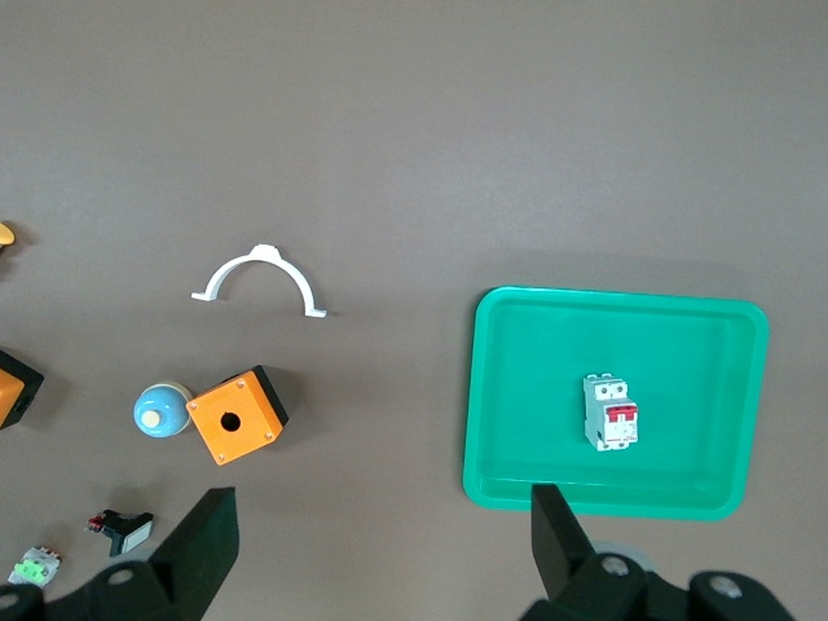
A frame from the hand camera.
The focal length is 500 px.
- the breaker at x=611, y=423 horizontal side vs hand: Right
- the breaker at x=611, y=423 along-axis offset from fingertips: 0.350 meters
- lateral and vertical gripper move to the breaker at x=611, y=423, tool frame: Right 0.218 meters, then down 0.099 meters
